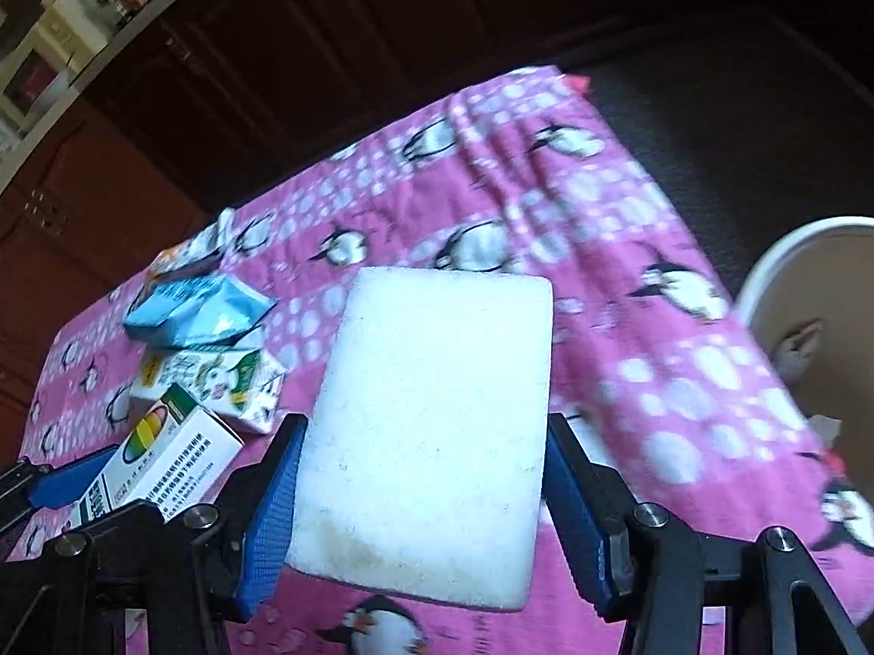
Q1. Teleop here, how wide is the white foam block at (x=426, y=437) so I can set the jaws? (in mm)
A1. approx. 57 mm

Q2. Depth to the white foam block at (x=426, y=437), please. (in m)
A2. approx. 0.107 m

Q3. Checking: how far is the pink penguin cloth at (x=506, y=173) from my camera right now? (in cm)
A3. approx. 31.3 cm

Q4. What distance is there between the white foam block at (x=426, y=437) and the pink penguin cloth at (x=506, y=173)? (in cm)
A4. approx. 24.8 cm

